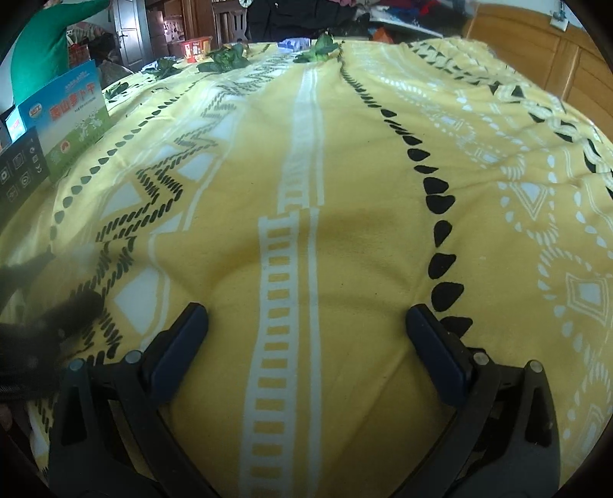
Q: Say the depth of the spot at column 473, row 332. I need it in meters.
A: Maybe 0.082 meters.
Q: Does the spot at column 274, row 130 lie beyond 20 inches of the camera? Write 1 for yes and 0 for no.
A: 0
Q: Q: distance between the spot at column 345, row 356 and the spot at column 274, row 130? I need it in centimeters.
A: Close to 18.4 centimeters.
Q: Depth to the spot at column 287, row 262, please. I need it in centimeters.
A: It's about 11.1 centimeters away.
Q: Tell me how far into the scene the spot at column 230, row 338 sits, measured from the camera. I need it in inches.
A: About 3.6 inches from the camera.
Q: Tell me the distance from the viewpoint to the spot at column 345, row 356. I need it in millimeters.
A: Its depth is about 85 millimeters.
